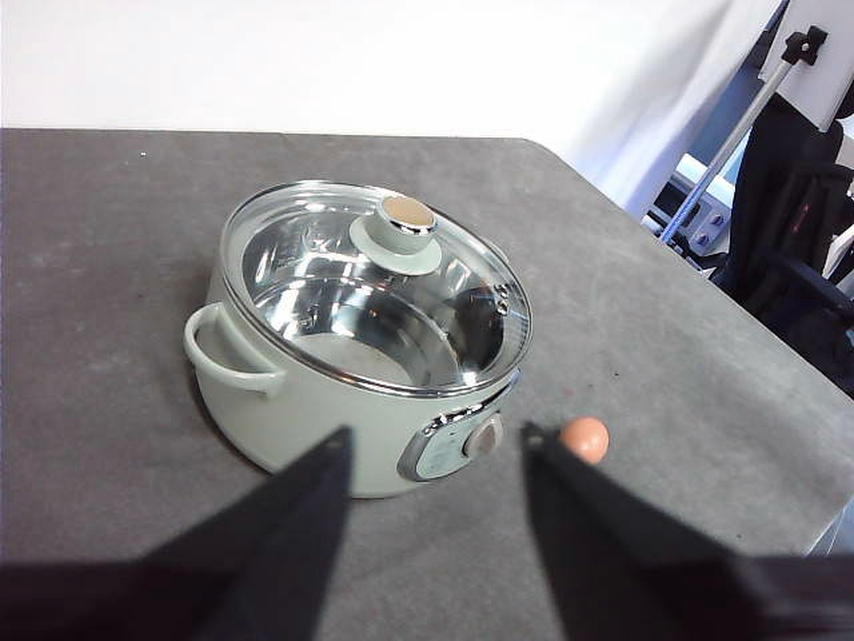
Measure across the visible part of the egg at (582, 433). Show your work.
Physical span ≈ 4.3 cm
Edge pixels: (567, 422), (607, 451)
Apparent span = √((607 - 567)² + (451 - 422)²) = 49 px
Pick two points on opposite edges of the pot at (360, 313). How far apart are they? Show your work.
Physical span ≈ 21.8 cm
Edge pixels: (208, 294), (513, 384)
Apparent span = √((513 - 208)² + (384 - 294)²) = 318 px
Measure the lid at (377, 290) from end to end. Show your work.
Physical span ≈ 23.2 cm
Edge pixels: (226, 227), (524, 351)
Apparent span = √((524 - 226)² + (351 - 227)²) = 323 px
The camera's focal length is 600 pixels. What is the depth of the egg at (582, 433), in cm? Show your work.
Distance from the camera = focal length · physical span / apparent span = 600 · 4.3 / 49 = 52.7 cm
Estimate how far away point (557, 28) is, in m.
1.029
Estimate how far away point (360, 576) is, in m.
0.417
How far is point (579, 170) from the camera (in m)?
1.389
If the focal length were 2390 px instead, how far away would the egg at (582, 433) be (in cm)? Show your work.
Distance from the camera = focal length · physical span / apparent span = 2390 · 4.3 / 49 = 209.7 cm
